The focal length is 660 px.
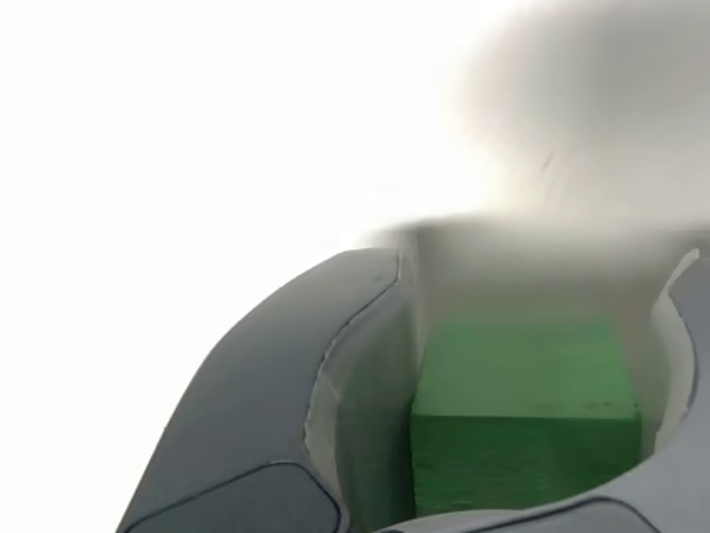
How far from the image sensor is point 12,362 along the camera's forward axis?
0.666 feet

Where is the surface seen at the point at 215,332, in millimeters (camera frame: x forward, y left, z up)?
(185, 38, -19)

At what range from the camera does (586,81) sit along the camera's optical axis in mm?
142

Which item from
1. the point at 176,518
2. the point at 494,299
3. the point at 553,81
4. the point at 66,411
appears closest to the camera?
the point at 176,518

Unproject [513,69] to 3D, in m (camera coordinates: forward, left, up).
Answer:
(0.144, -0.035, 0.043)

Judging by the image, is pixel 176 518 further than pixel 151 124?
No

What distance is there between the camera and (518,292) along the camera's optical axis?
0.163 metres

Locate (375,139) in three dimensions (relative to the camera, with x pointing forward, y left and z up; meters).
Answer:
(0.156, -0.005, 0.029)

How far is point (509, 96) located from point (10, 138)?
12.4 cm

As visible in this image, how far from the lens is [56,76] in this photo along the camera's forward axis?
6.52 inches

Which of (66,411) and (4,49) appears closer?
(4,49)

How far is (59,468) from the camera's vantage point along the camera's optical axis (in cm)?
21.7

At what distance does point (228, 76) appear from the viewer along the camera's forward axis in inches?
6.19

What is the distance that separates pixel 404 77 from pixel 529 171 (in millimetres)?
36

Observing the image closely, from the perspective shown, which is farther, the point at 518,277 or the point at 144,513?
the point at 518,277

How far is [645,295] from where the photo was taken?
15.6 cm

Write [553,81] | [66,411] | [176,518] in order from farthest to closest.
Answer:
[66,411] > [553,81] > [176,518]

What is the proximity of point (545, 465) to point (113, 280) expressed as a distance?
12.8cm

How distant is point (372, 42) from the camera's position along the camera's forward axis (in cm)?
14.8

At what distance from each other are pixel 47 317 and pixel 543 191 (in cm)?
14.2

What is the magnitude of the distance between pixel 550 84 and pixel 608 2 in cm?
2.0

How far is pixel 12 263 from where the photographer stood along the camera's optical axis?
189 mm

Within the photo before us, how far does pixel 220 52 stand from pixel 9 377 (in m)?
0.122
